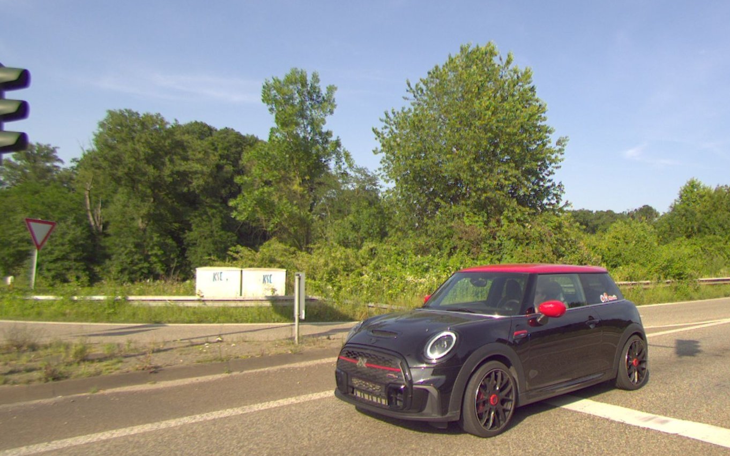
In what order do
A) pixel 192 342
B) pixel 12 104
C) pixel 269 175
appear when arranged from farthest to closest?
1. pixel 269 175
2. pixel 192 342
3. pixel 12 104

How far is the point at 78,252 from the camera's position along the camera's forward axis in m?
80.7

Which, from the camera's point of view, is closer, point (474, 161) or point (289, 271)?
point (289, 271)

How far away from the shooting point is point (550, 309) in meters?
5.06

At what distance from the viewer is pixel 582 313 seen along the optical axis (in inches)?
204

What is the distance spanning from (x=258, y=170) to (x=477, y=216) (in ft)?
30.0

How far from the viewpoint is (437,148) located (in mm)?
22025

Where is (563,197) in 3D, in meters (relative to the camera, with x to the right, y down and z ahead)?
(9.76, -1.46, 25.47)

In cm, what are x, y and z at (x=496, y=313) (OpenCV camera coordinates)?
(127, 80, 504)

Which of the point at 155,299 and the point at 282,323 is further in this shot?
the point at 155,299

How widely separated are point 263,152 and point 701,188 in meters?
46.5

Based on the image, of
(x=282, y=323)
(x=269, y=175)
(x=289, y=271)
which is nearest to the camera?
(x=282, y=323)

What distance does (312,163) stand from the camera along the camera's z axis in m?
22.5

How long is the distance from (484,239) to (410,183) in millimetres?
7360

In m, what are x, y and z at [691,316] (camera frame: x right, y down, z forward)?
(9.23, 2.41, 14.22)

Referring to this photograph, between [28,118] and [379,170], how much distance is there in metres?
17.3

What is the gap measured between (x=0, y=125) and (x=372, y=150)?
18686 millimetres

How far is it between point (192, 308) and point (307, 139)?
33.1ft

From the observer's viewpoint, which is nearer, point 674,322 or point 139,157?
point 674,322

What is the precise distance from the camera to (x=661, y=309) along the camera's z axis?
16.6 metres

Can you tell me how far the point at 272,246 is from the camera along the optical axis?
20945 mm

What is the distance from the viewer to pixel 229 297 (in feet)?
57.0

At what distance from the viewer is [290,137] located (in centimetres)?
2169
